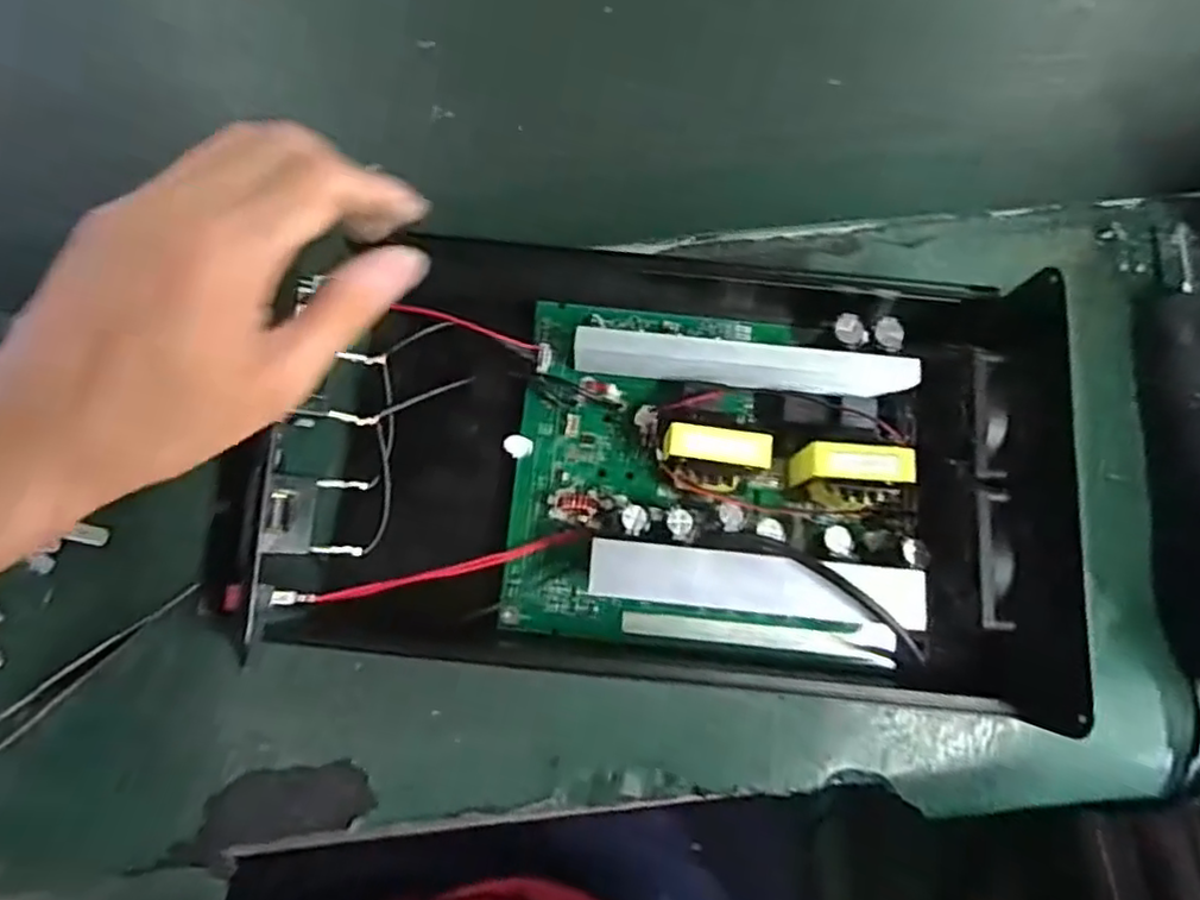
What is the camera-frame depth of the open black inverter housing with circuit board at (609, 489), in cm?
34.2
